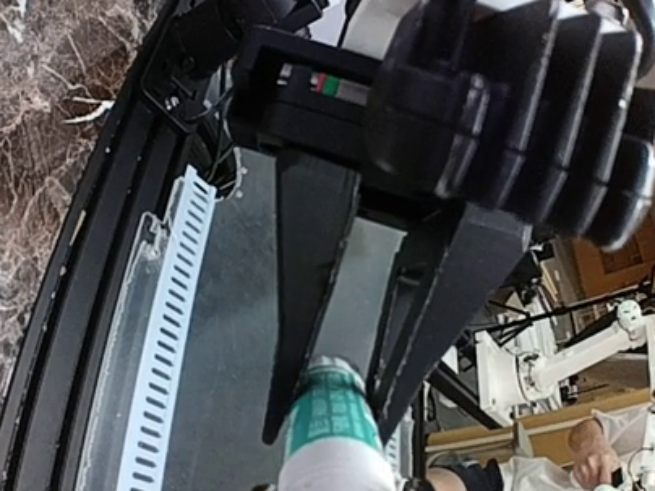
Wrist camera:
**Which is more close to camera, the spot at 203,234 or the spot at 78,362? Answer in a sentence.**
Comparing the spot at 203,234 and the spot at 78,362, the smaller distance from the camera belongs to the spot at 78,362.

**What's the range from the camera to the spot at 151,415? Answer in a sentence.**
In camera coordinates, the spot at 151,415 has a depth of 14.2 inches.

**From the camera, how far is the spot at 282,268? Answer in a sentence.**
The z-distance from the camera to the spot at 282,268 is 5.3 inches.

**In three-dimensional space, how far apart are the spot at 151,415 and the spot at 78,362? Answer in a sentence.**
The 3D distance between the spot at 151,415 and the spot at 78,362 comes to 2.6 inches.

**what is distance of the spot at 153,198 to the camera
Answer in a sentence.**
From where the picture was taken, the spot at 153,198 is about 16.7 inches away.

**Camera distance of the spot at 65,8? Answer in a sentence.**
In camera coordinates, the spot at 65,8 has a depth of 15.1 inches.

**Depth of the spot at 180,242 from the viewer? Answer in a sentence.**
The depth of the spot at 180,242 is 17.2 inches.

